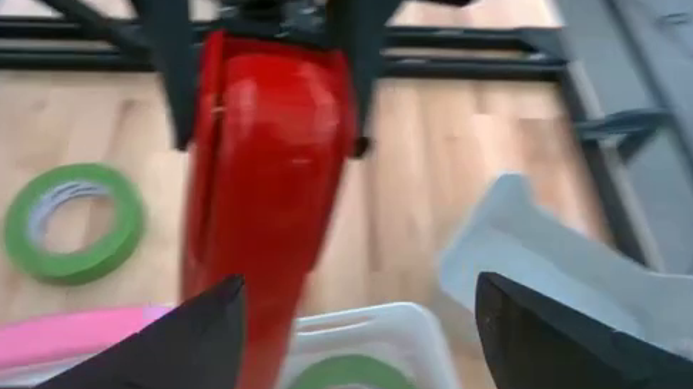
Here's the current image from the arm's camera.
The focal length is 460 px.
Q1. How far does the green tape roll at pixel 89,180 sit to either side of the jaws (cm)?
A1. left 24.0

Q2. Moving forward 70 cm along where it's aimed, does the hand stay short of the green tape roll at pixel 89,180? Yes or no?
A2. No

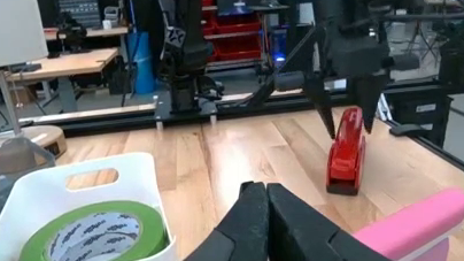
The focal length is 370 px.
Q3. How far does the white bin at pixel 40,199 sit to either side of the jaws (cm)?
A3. left 21.3

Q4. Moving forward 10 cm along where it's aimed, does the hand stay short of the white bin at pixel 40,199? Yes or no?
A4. Yes

